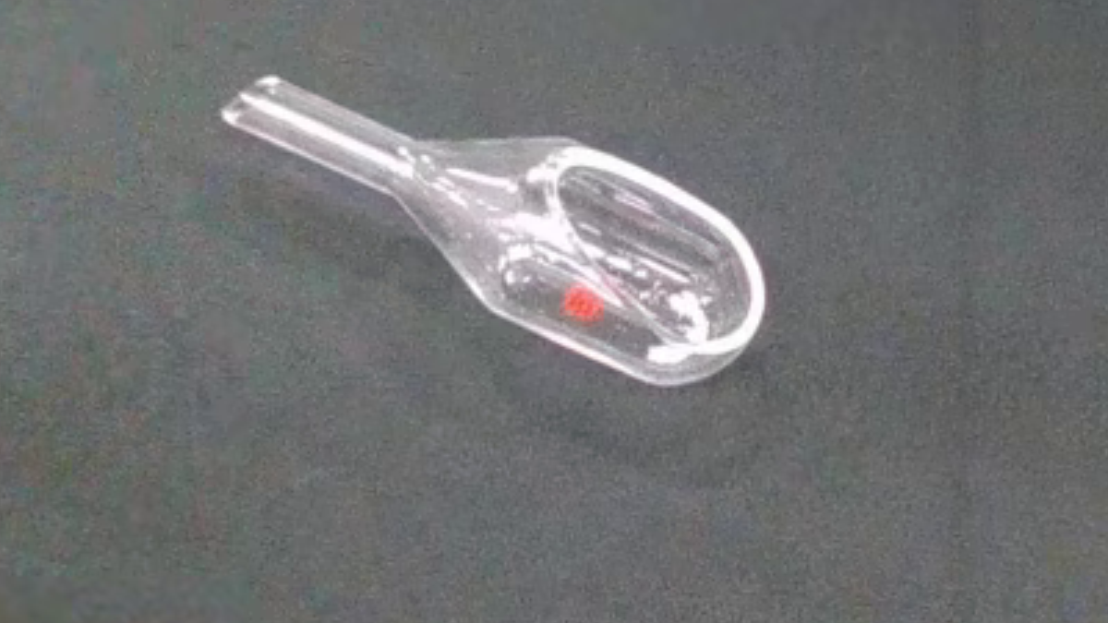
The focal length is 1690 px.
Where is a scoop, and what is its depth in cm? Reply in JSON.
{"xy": [560, 245], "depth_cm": 32.2}
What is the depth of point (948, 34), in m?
0.412
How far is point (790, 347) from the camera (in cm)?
34.2
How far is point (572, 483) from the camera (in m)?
0.309
